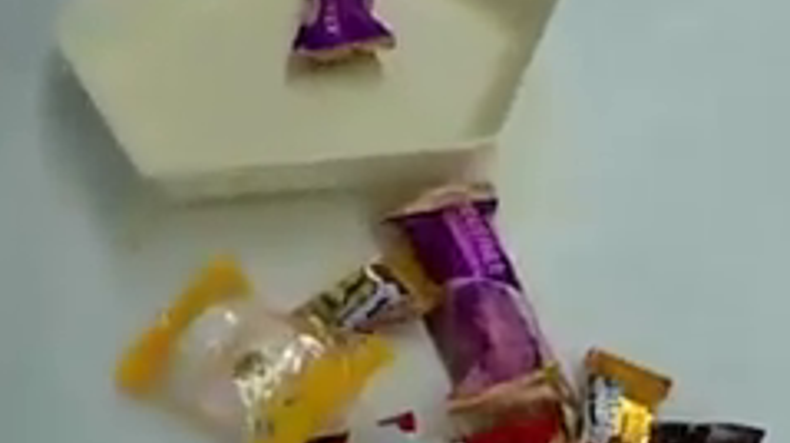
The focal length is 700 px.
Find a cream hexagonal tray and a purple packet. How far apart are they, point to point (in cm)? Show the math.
Cream hexagonal tray: pixel (180, 44), depth ≈ 29.7 cm
Purple packet: pixel (487, 335), depth ≈ 19.4 cm
Gap in the image plane ≈ 17.5 cm
Depth gap = 29.7 - 19.4 = 10.3 cm
Total distance = √(gap in the image plane² + depth gap²) = √(17.5² + 10.3²) = 20.3 cm
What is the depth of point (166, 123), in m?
0.262
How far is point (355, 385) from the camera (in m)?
0.178
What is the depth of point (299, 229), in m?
0.237
